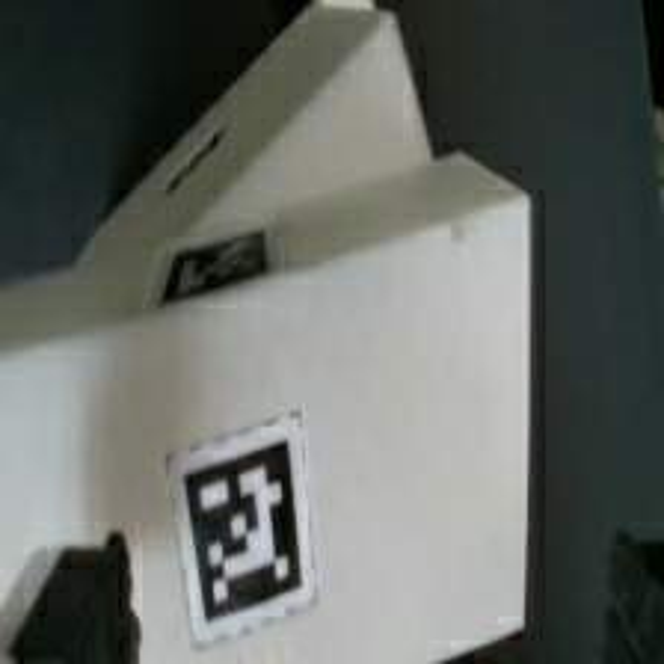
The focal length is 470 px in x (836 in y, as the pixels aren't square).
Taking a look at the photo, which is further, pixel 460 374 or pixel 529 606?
pixel 529 606

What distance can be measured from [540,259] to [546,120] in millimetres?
47

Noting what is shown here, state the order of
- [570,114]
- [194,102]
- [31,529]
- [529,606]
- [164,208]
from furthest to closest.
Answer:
[529,606] > [570,114] > [194,102] > [164,208] > [31,529]

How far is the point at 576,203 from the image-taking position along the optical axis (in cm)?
28.6

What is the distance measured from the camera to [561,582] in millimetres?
348

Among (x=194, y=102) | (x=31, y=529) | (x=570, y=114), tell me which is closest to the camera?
(x=31, y=529)

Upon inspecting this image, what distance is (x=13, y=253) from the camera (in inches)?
8.92

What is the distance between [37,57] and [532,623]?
0.368 meters

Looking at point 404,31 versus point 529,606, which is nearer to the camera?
point 404,31

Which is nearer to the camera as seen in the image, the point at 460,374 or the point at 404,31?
the point at 460,374

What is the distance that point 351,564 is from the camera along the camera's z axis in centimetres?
9.5

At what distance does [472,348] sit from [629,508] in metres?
0.327

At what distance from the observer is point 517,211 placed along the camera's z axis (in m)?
0.088

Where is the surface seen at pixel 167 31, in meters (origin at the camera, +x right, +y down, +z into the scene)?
(-0.080, -0.078, 0.221)

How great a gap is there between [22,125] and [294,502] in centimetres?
20.0

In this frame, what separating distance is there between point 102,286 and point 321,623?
5.9 centimetres

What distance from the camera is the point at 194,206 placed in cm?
11.7

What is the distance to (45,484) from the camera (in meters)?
0.079

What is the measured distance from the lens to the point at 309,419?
87 mm

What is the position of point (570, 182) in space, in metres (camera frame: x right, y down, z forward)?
(0.140, -0.049, 0.282)

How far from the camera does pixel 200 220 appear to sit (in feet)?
0.346

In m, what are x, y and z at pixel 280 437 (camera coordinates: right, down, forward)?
(-0.010, 0.012, 0.087)

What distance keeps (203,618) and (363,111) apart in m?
0.070
